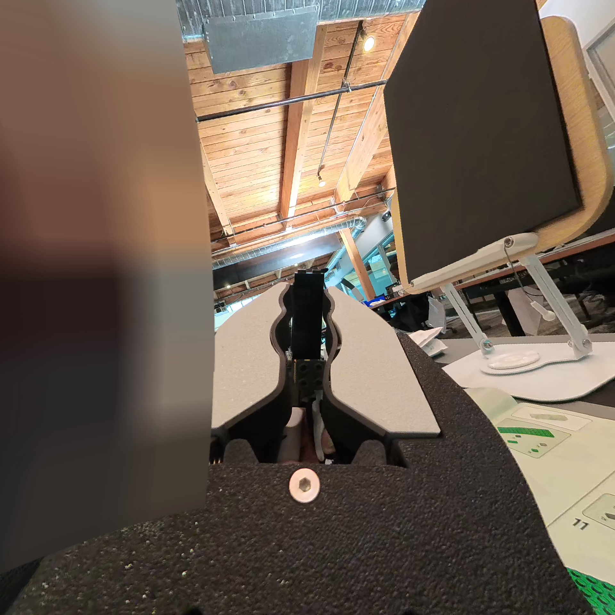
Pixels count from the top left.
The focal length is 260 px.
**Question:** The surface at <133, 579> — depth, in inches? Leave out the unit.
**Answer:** 1.5

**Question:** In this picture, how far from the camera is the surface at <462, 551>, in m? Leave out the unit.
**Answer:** 0.042

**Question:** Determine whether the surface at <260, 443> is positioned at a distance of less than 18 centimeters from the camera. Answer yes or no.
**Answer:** yes

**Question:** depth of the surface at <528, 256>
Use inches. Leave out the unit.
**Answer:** 12.2

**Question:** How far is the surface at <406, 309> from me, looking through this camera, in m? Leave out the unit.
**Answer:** 3.702

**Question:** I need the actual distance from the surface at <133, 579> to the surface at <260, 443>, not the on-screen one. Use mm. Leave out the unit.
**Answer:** 37

